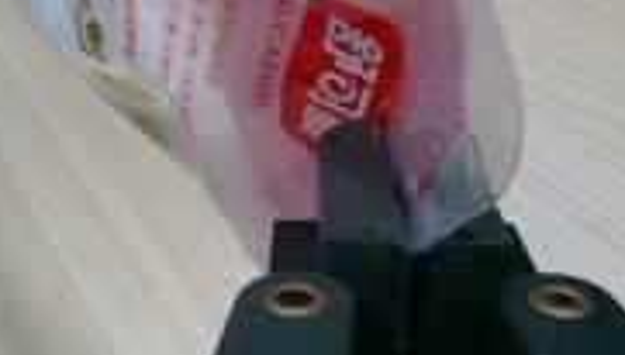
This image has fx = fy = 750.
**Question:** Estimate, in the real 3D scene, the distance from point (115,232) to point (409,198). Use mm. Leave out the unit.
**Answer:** 278

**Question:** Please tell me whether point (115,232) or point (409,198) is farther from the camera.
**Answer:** point (115,232)

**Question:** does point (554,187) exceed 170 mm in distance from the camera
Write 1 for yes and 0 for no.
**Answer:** 1

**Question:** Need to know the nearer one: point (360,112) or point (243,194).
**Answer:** point (360,112)

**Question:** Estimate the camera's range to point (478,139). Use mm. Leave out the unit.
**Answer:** 94

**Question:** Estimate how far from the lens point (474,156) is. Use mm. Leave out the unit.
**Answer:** 93

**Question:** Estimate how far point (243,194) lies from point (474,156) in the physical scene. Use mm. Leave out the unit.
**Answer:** 73

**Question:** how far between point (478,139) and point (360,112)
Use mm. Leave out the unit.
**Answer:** 32

